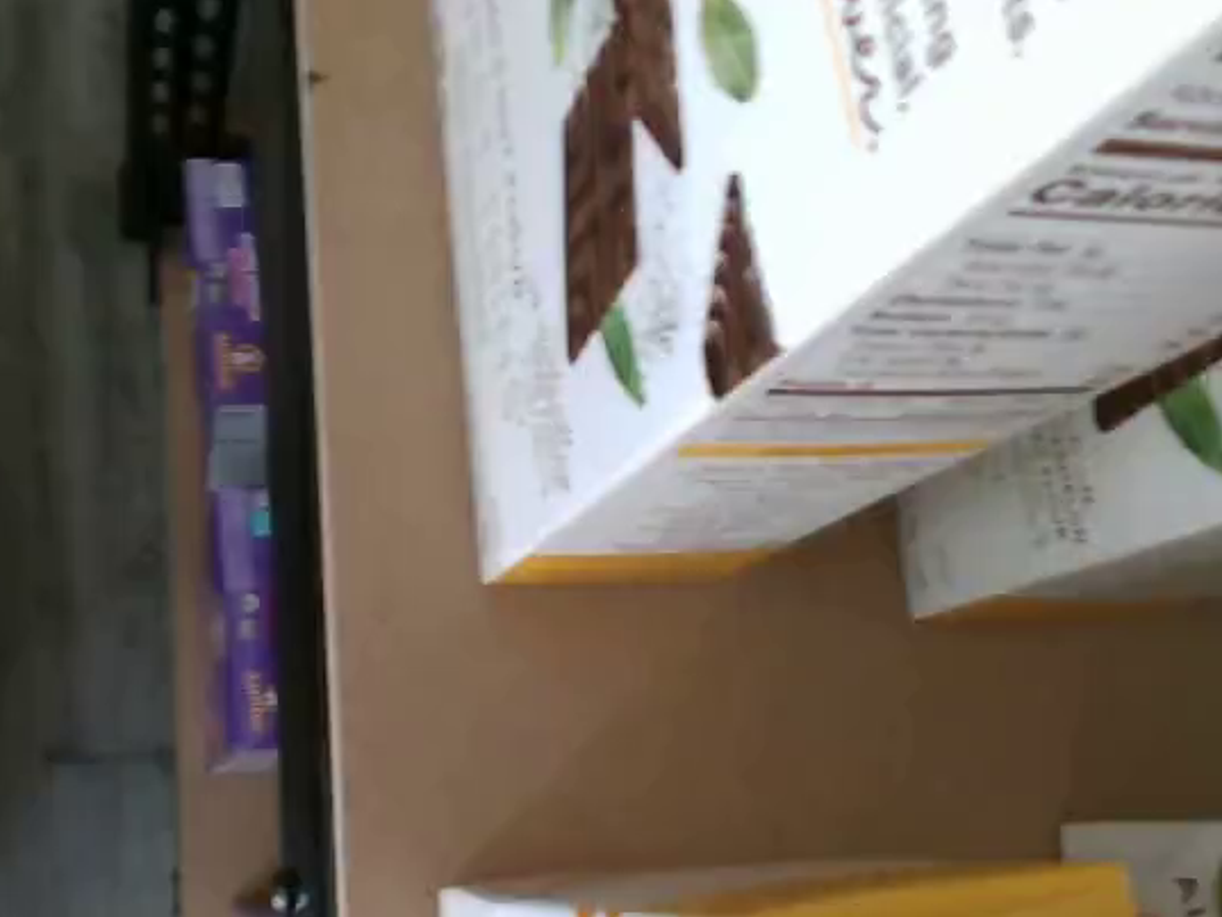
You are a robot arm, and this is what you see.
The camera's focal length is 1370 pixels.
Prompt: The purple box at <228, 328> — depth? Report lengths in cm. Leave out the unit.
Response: 74.1

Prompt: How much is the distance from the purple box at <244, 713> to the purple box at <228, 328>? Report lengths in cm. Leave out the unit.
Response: 20.7

